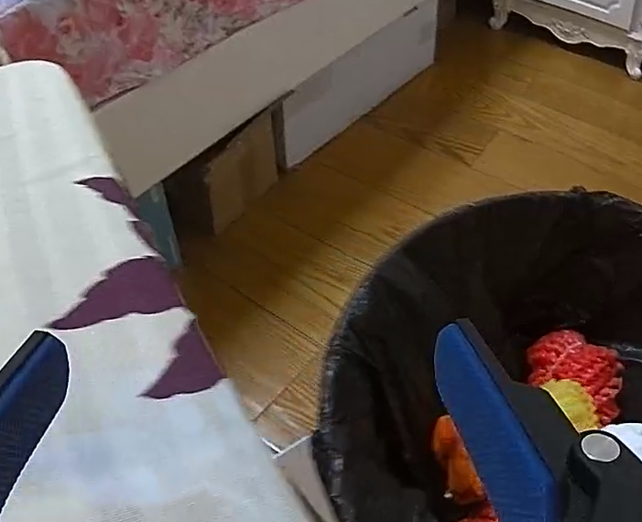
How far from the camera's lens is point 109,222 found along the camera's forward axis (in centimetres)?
21.6

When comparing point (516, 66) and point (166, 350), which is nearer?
point (166, 350)

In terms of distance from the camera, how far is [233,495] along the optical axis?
0.484 ft

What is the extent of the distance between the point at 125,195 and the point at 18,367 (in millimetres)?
148

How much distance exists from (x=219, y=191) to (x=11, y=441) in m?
0.940

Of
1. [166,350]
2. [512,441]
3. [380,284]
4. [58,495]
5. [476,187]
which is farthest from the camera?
[476,187]

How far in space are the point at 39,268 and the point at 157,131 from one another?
0.613 metres

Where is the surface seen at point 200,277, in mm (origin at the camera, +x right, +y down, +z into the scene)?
(-218, 33, 1008)

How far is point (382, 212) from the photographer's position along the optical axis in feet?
3.695

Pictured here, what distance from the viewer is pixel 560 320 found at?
36.3 cm

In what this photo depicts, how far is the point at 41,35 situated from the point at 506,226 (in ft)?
1.693

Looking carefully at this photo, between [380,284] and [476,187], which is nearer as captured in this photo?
[380,284]

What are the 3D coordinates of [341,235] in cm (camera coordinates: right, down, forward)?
(3.9, -4.8, 108.2)

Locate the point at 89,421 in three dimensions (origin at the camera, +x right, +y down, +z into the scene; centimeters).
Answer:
(-6.9, 5.1, 15.7)

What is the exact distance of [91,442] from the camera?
152 millimetres

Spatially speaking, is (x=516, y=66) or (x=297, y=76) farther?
(x=516, y=66)

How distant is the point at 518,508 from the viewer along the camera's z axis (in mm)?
79

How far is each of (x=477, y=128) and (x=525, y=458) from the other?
1.335 metres

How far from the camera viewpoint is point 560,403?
11.19 inches

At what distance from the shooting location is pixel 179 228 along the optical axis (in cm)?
106.9

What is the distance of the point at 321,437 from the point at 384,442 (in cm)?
5.8

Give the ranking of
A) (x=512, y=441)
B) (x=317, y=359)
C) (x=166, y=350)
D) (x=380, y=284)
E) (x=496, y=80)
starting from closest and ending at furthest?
1. (x=512, y=441)
2. (x=166, y=350)
3. (x=380, y=284)
4. (x=317, y=359)
5. (x=496, y=80)

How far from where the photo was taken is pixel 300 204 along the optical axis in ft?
3.724
